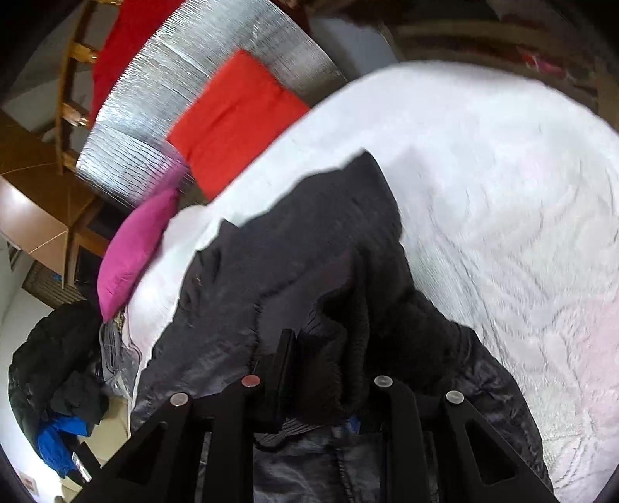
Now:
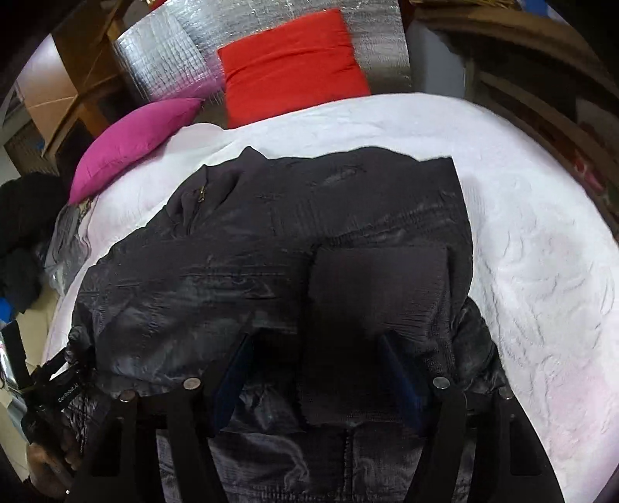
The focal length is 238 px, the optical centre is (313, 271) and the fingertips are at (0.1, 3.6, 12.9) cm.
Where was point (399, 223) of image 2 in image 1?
[327, 249]
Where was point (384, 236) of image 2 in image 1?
[318, 268]
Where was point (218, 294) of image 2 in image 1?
[216, 360]
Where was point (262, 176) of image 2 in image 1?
[234, 246]
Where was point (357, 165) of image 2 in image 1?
[294, 204]
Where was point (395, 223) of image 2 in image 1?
[324, 252]
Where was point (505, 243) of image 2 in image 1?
[464, 203]
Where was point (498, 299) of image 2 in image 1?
[473, 271]
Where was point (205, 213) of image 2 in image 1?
[204, 296]
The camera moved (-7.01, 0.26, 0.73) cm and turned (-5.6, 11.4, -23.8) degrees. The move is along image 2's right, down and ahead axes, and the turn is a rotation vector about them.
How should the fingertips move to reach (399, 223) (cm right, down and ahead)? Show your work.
Match in image 1: (327, 249)
Lens distortion: small
With the camera's turn undone = (327, 249) rotated by (5.6, -11.4, 23.8) degrees = (293, 224)
Disparity in x = 293 - 399 = -106 px
Pixels from centre = 293 - 313 = -20 px
Depth = (focal length * move right - pixels from centre * move ahead) / disparity = (238 * (-7.01) - (-20) * 0.73) / (-106) = (-1668.38 - (-14.6)) / (-106) = -1653.78 / (-106) = 15.6 cm
Right of the camera ~ 6.1 cm
Down from the camera ~ -3.4 cm
Offset = (right, down, depth) - fingertips = (6.1, -3.4, 15.6) - (0.1, 3.6, 12.9) = (6.0, -7.0, 2.7) cm
Between the fingers? no
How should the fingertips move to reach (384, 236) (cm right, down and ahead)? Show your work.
Match in image 1: (318, 268)
Lens distortion: small
With the camera's turn undone = (318, 268) rotated by (5.6, -11.4, 23.8) degrees = (277, 237)
Disparity in x = 277 - 384 = -107 px
Pixels from centre = 277 - 313 = -36 px
Depth = (focal length * move right - pixels from centre * move ahead) / disparity = (238 * (-7.01) - (-36) * 0.73) / (-107) = (-1668.38 - (-26.28)) / (-107) = -1642.1 / (-107) = 15.3 cm
Right of the camera ~ 4.8 cm
Down from the camera ~ -2.4 cm
Offset = (right, down, depth) - fingertips = (4.8, -2.4, 15.3) - (0.1, 3.6, 12.9) = (4.7, -6.0, 2.4) cm
Between the fingers? no
